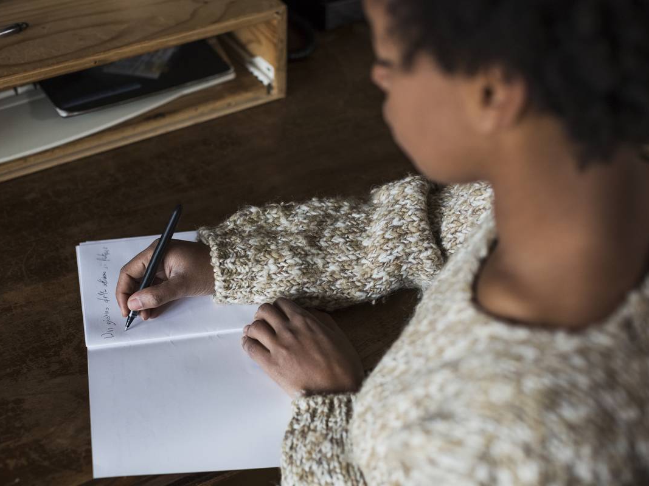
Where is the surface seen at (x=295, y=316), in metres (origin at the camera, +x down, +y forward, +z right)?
(0.07, 0.74, -0.03)

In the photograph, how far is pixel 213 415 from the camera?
26.9 inches

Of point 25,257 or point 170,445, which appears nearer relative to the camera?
point 170,445

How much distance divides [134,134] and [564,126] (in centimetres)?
68

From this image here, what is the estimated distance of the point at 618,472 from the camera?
412mm

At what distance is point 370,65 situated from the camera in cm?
110

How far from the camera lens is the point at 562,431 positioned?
16.2 inches

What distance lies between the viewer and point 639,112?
38cm

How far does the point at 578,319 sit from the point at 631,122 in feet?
0.41

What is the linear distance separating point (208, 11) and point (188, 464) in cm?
57

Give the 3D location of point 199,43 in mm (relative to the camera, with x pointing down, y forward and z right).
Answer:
(-292, 1067, -182)

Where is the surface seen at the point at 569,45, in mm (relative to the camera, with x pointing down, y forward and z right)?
(-98, 357, 121)

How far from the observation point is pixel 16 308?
76cm

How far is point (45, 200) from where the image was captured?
0.88 meters

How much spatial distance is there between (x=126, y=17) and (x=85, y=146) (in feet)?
0.56

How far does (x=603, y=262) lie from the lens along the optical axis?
442 millimetres

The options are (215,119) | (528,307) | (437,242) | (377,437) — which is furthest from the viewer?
(215,119)

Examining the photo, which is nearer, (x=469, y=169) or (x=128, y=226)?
(x=469, y=169)

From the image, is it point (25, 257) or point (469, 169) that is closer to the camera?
point (469, 169)

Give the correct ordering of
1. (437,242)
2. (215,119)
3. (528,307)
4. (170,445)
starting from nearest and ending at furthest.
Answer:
(528,307) → (170,445) → (437,242) → (215,119)

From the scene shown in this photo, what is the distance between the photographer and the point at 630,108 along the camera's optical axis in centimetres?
38

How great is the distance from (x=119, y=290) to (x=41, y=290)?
94mm

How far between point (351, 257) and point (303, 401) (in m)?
0.18
